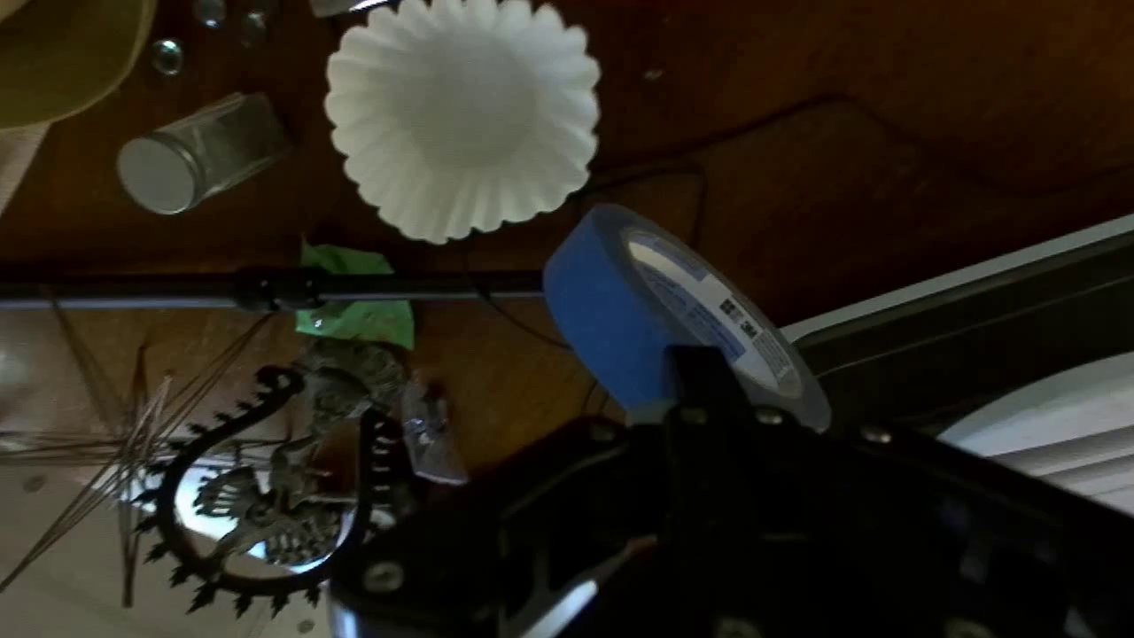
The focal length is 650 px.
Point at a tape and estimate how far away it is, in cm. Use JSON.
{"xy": [598, 305], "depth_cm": 18.1}
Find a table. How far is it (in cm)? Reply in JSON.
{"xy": [886, 53], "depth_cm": 38.7}
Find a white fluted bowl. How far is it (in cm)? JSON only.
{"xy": [469, 98], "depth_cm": 41.6}
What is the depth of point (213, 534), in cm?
38.6
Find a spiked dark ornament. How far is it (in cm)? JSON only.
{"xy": [258, 523], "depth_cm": 39.3}
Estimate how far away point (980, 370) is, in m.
0.40
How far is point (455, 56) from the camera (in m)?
0.40
